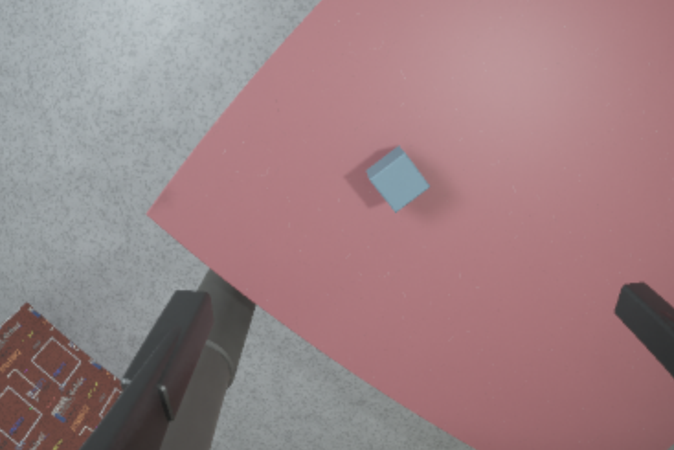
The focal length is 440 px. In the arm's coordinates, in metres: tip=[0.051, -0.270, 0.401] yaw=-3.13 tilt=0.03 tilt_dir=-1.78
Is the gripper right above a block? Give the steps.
Block: pixel (397, 179)
Spot straight below the gripper: (359, 130)
Error right in the image ≈ 0.033 m
Error up in the image ≈ -0.036 m
Image right, in the arm's axes = (cos(yaw), sin(yaw)) = (cos(-3.13), sin(-3.13)) = (-1.000, -0.012)
Image up, in the arm's axes = (-sin(yaw), cos(yaw)) = (0.012, -1.000)
Move = error right * image right + error up * image up = 0.033 * (-1.000, -0.012) + (-0.036) * (0.012, -1.000) = (-0.033, 0.036) m
Target = tip + move = (0.051, -0.270) + (-0.033, 0.036) = (0.018, -0.234) m
Distance to move = sqrt((-0.033)^2 + 0.036^2) = 0.049 m
Lined up (within 0.02 m)? 0.049 >= 0.02, so no
